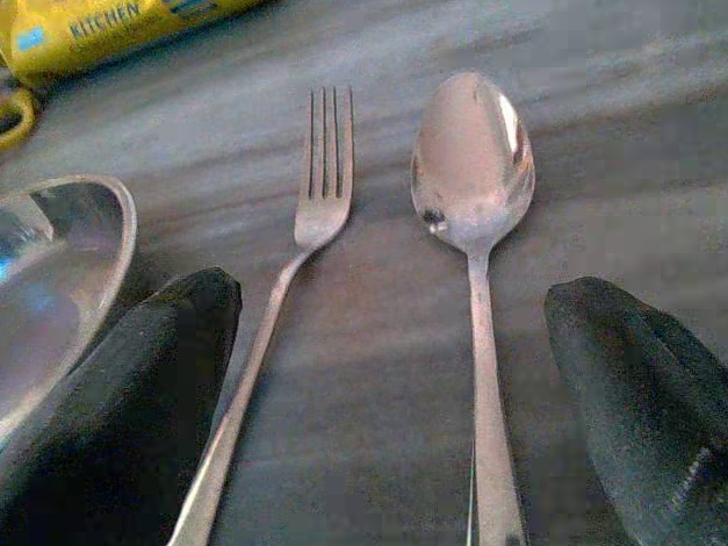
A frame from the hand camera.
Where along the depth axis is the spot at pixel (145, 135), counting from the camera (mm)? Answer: ~266 mm.
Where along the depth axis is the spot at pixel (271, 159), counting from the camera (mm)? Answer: ~201 mm.
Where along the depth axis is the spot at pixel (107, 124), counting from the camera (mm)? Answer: ~298 mm.
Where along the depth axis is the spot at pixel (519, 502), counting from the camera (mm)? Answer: ~93 mm.
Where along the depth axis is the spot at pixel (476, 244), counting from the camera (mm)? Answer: ~134 mm.
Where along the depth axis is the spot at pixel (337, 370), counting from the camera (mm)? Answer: ~127 mm.
